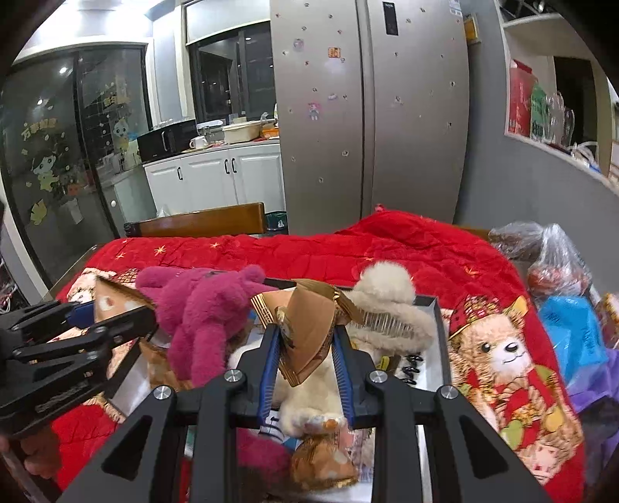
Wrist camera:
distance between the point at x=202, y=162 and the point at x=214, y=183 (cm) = 19.2
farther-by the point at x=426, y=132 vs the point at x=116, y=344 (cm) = 73.0
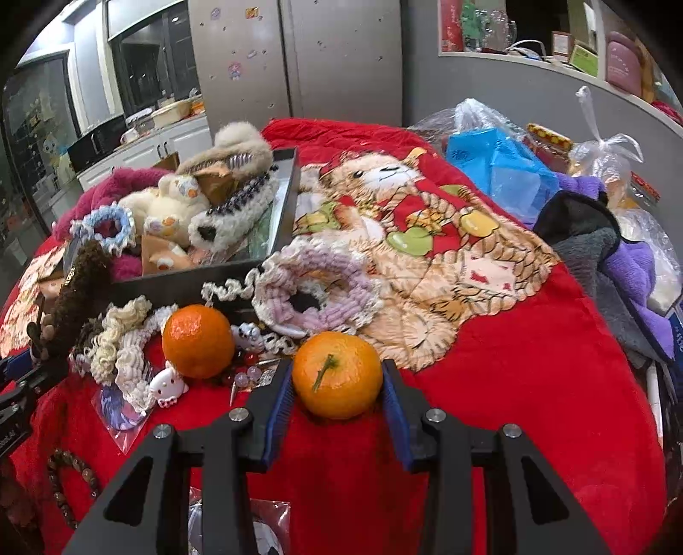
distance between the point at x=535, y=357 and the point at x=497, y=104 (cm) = 73.5
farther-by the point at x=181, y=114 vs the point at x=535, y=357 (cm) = 106.5
